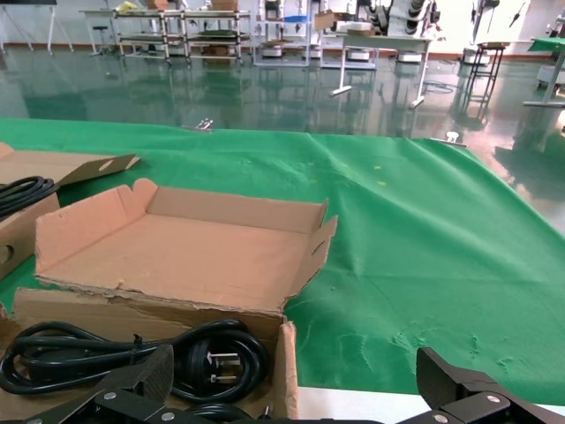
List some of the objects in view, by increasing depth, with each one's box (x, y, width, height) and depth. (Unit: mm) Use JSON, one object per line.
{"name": "black power cable", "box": [0, 320, 269, 84], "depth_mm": 252}
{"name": "open cardboard box", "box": [0, 179, 337, 240], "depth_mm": 343}
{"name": "open cardboard box", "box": [0, 142, 139, 137], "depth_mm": 362}
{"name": "black power cable", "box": [0, 177, 58, 41], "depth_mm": 381}
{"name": "white folding table", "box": [331, 34, 101, 75], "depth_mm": 2982}
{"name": "open cardboard box", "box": [314, 10, 22, 21], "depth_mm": 3271}
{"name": "black stool", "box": [467, 42, 41, 49], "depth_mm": 3784}
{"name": "metal shelf cart", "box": [184, 11, 67, 53], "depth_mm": 4811}
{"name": "metal shelf cart", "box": [252, 0, 60, 67], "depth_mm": 4885}
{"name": "metal shelf cart", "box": [114, 11, 75, 54], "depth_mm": 4983}

